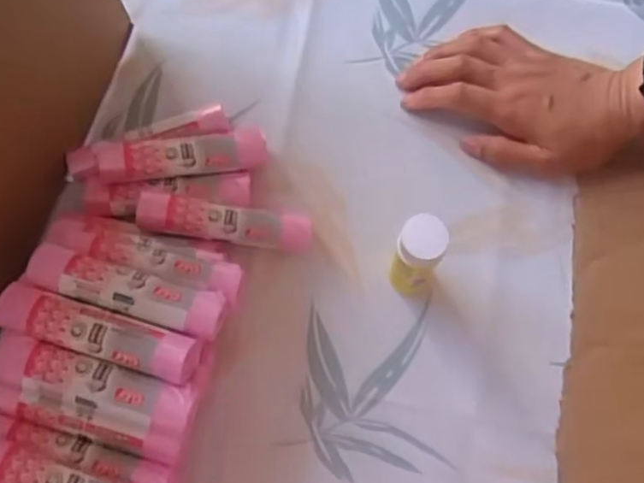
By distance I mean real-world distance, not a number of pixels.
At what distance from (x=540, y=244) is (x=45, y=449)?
1.186 ft

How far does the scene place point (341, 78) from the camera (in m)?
0.547

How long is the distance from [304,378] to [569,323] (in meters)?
0.191

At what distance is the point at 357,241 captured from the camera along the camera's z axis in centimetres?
51.1

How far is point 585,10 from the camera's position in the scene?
559 millimetres

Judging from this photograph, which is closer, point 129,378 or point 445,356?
point 129,378

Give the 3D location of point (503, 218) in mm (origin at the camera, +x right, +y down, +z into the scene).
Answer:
(135, -17, 514)

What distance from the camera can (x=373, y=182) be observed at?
52.3cm

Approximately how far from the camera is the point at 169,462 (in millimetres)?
406

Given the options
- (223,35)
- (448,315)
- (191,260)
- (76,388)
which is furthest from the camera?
(223,35)

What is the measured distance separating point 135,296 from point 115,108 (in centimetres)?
19.8

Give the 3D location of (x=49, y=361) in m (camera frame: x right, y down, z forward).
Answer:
(-0.158, 0.069, 0.395)

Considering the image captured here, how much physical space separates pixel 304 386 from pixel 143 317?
0.438 feet

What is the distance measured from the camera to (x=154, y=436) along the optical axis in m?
0.400

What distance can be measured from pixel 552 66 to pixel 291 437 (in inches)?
13.00

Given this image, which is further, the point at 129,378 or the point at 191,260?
the point at 191,260

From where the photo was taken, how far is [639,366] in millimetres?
478

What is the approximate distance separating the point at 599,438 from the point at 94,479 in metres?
0.326

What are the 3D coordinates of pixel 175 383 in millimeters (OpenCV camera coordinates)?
(-85, 82, 395)

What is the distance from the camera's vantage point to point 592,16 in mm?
559

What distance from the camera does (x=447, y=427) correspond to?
1.541ft

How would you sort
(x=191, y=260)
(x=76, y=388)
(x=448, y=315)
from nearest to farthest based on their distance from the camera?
(x=76, y=388)
(x=191, y=260)
(x=448, y=315)

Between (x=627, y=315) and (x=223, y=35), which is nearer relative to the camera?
(x=627, y=315)
